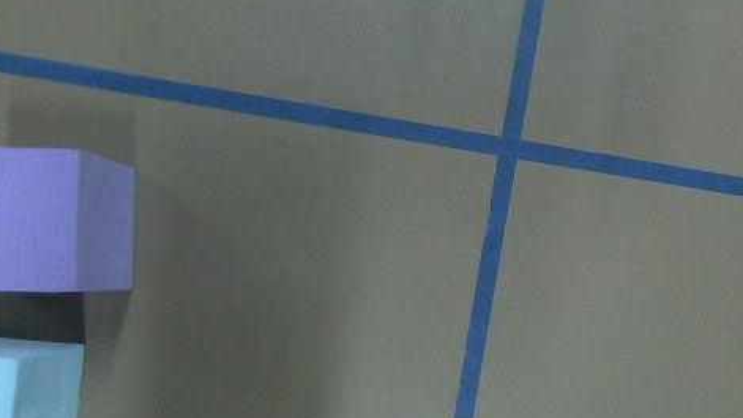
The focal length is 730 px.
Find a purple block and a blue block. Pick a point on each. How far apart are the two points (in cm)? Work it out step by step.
Purple block: at (49, 213), depth ≈ 30.6 cm
Blue block: at (21, 384), depth ≈ 30.6 cm
Difference in the image plane ≈ 7.3 cm
Depth difference = 30.6 - 30.6 = 0.0 cm
Total distance = √(difference in the image plane² + depth difference²) = √(7.3² + 0.0²) = 7.3 cm
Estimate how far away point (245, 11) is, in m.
0.37
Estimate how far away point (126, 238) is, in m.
0.36
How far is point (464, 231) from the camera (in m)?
0.38
